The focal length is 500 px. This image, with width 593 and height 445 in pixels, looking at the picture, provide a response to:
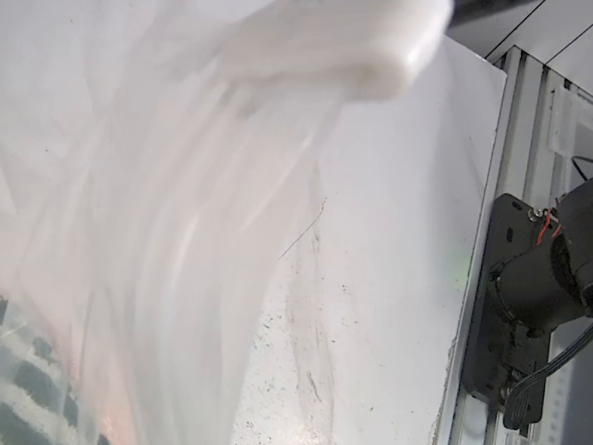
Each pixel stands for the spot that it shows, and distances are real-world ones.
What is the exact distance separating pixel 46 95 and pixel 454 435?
15.71 inches

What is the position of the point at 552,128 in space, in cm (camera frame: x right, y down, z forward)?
(25.6, -8.6, 63.4)

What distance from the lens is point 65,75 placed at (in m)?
0.387

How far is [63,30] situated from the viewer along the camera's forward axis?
15.91 inches

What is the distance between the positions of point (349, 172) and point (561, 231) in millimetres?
162

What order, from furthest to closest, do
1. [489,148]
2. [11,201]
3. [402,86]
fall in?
[489,148] > [11,201] > [402,86]

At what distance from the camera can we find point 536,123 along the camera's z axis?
627 millimetres

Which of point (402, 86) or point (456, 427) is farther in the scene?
point (456, 427)

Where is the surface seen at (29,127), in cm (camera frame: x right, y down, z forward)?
(-19.7, -6.8, 35.3)

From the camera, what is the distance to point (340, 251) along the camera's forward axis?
0.438 meters

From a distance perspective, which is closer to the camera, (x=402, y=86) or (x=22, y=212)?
(x=402, y=86)

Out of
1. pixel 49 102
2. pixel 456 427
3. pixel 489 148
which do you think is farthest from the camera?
pixel 489 148

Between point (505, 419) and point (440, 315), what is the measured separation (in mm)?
87

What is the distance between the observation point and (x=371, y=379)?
40.1cm

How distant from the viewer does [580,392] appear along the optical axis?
1.608 ft

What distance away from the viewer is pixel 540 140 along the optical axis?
2.020 ft

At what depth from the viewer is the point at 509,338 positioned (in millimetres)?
464

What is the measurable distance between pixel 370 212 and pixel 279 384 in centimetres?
17.4

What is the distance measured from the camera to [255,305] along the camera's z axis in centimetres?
38.0

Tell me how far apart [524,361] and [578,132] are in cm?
29.7

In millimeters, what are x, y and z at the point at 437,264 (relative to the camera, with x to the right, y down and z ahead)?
(116, 38, 482)

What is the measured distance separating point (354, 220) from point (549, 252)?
14.2cm
